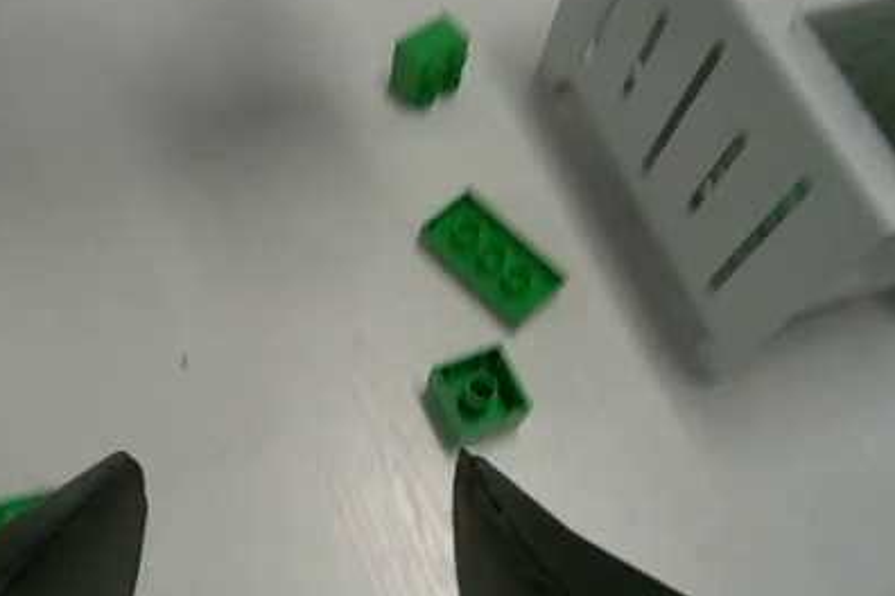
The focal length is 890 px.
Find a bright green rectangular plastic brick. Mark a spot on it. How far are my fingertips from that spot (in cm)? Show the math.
Where the fingertips would meet: pixel (297, 475), depth ≈ 14.9 cm
Bright green rectangular plastic brick: pixel (502, 272), depth ≈ 39.9 cm
Forward = object depth - fingertip depth = 39.9 - 14.9 = 25.0 cm
Right of the fingertips ≈ 8.2 cm
Down from the fingertips ≈ -6.4 cm
Total distance = √(forward² + right² + down²) = √(25.0² + 8.2² + (-6.4)²) = 27.1 cm
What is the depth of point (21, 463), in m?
0.37
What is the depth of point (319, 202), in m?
0.42
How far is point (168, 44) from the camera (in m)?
0.46
